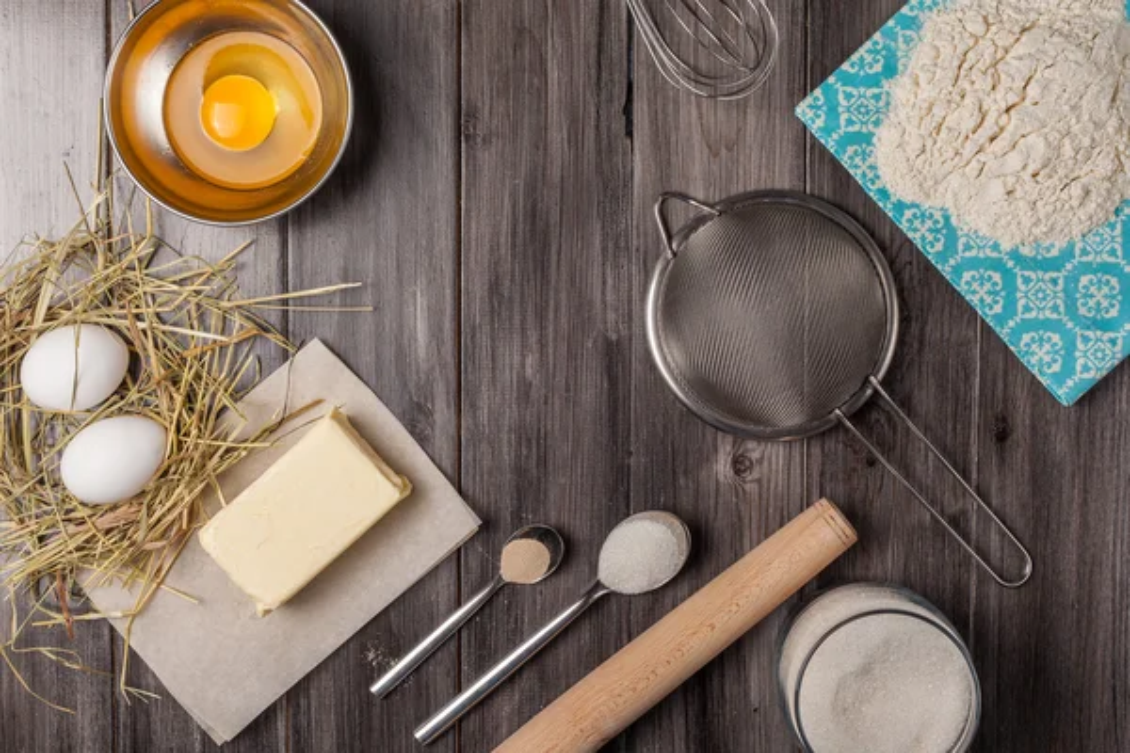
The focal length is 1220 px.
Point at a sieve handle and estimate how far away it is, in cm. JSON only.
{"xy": [931, 507], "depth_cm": 64.2}
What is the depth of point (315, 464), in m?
0.614
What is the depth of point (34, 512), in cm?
63.6
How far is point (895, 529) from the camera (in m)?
0.649
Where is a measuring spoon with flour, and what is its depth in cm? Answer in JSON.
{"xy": [616, 573], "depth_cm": 63.3}
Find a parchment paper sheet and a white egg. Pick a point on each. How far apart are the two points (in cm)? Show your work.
Parchment paper sheet: pixel (332, 605), depth ≈ 64.3 cm
White egg: pixel (74, 368), depth ≈ 60.5 cm
Offset in the image plane ≈ 17.4 cm
Depth offset = 64.3 − 60.5 = 3.8 cm
Straight-line distance = √(offset in the image plane² + depth offset²) = √(17.4² + 3.8²) = 17.8 cm
